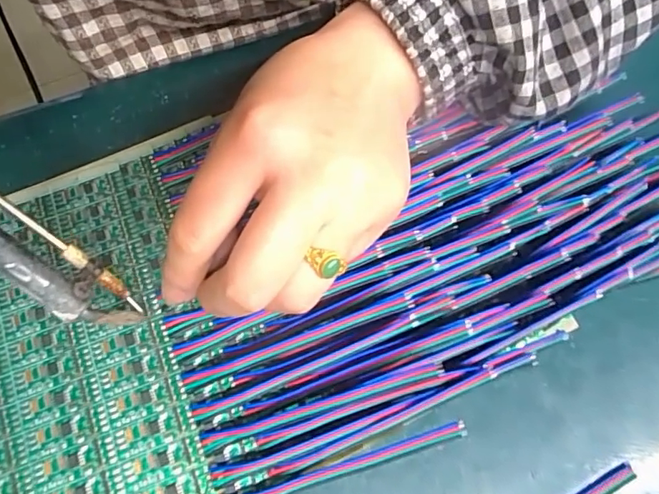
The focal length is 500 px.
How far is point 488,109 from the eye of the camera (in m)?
0.238

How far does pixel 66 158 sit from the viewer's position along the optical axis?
0.245 m

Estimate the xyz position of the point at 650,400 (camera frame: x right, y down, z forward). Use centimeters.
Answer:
(13.6, 6.5, 24.2)

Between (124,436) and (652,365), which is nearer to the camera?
(124,436)

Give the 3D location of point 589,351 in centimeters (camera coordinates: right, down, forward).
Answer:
(11.6, 4.6, 24.8)

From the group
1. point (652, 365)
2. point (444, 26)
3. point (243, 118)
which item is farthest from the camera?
point (652, 365)

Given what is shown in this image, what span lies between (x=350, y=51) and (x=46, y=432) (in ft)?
0.635

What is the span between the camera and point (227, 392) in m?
0.210

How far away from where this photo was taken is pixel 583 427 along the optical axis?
23.8 centimetres

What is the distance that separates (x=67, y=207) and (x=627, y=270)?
9.81 inches

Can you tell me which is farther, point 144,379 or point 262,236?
point 144,379

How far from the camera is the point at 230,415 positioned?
208mm

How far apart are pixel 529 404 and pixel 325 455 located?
95 millimetres

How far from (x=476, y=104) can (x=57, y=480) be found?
0.242 meters

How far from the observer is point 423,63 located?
7.87 inches

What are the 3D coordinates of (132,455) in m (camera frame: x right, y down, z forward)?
(-0.079, 0.082, 0.199)

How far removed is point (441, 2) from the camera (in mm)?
197

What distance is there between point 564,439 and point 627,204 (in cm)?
10.9

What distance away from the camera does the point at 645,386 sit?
0.244 metres

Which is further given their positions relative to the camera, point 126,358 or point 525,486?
point 525,486

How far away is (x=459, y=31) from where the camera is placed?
0.200 metres

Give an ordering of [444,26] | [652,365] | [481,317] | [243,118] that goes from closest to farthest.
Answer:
[243,118] < [444,26] < [481,317] < [652,365]

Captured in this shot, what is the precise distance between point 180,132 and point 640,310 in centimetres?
23.3
